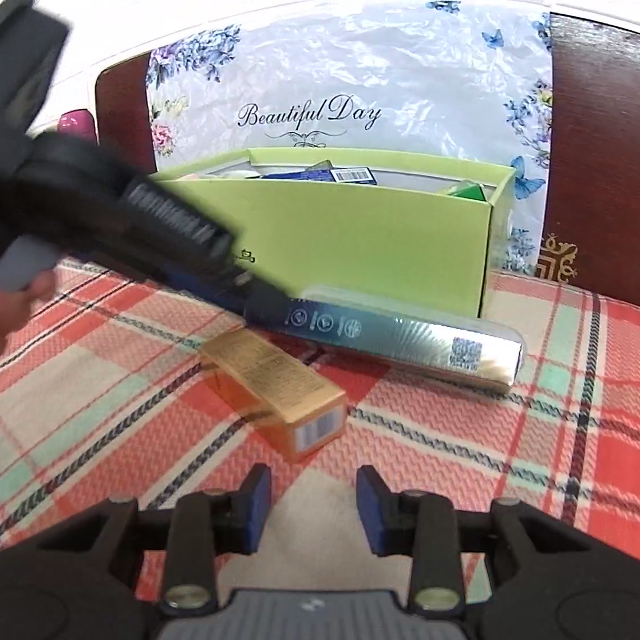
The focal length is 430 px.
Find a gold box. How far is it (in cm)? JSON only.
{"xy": [276, 384], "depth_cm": 18.0}
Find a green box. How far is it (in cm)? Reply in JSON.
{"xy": [368, 241], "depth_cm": 23.6}
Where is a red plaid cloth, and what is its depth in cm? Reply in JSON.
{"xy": [597, 458], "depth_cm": 16.8}
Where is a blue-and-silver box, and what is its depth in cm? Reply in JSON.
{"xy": [402, 338], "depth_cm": 19.6}
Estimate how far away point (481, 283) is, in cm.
21.7
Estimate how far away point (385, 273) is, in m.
0.242
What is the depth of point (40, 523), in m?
0.148
